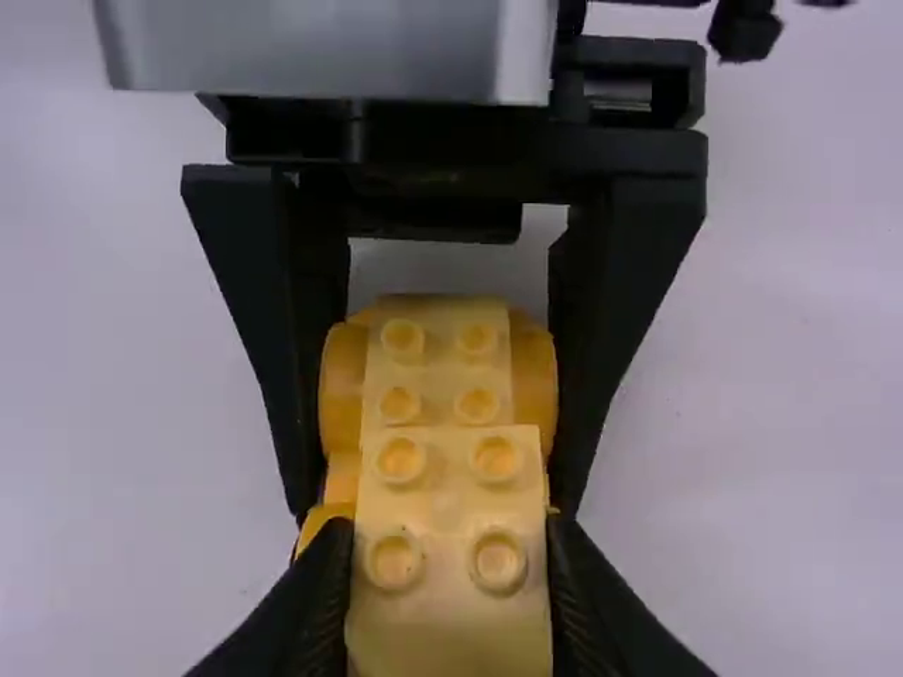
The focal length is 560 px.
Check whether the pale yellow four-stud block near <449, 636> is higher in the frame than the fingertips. No.
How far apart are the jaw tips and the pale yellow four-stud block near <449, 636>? The gap is 0.015 m.
